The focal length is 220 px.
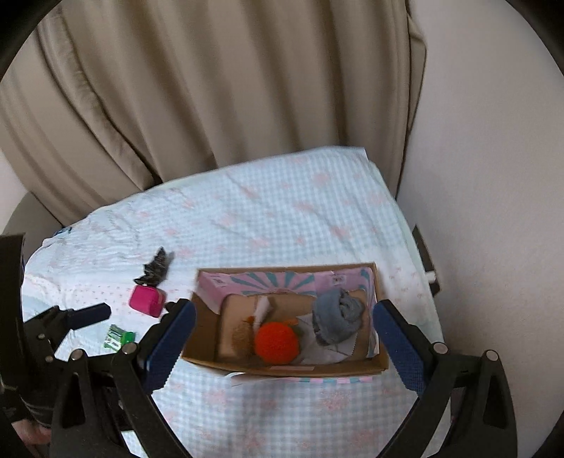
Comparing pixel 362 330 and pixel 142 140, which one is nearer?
pixel 362 330

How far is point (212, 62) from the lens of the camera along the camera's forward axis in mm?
472

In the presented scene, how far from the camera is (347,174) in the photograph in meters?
0.549

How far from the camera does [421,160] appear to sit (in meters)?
0.565

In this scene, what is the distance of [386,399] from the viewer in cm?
25.6

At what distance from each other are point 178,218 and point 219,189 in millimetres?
154

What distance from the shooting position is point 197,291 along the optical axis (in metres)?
0.356

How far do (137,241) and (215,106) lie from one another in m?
0.512

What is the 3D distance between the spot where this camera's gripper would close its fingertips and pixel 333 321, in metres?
0.213

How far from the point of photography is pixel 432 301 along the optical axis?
0.333 meters

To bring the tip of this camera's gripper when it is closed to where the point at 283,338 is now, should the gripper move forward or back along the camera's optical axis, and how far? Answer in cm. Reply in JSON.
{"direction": "forward", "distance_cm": 18.4}

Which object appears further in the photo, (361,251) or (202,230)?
(202,230)

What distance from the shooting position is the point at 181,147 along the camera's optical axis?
2.305ft

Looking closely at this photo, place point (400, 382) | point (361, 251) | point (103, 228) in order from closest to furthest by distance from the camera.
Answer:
1. point (400, 382)
2. point (361, 251)
3. point (103, 228)

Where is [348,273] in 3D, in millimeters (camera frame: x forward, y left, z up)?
(333, -103, -53)

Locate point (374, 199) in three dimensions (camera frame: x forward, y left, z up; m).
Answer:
(0.503, -0.228, 0.101)

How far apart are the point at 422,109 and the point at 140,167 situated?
3.463 feet

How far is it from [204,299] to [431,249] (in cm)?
64.3

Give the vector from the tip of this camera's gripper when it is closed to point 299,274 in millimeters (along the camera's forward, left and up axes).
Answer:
(214, -24, -18)

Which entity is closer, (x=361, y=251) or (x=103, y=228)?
(x=361, y=251)

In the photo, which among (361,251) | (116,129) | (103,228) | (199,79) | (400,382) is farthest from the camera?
(103,228)

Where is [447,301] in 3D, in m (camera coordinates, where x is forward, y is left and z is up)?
(0.460, -0.459, -0.173)

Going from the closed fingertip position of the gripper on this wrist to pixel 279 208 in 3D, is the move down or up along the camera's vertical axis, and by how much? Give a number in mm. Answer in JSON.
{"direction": "up", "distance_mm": 114}

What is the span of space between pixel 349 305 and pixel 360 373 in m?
0.120

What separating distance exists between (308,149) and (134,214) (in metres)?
0.697

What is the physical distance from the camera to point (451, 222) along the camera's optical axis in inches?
17.92

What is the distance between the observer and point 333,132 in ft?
2.237
